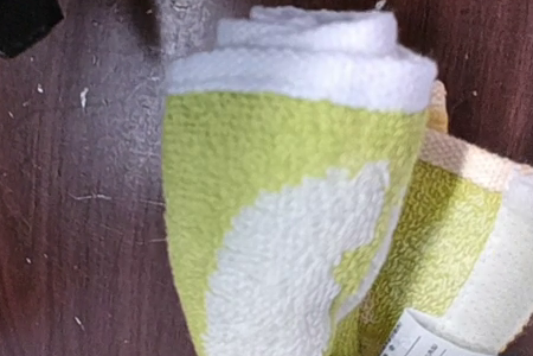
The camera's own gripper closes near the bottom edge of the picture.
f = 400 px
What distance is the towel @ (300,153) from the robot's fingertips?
67mm away.
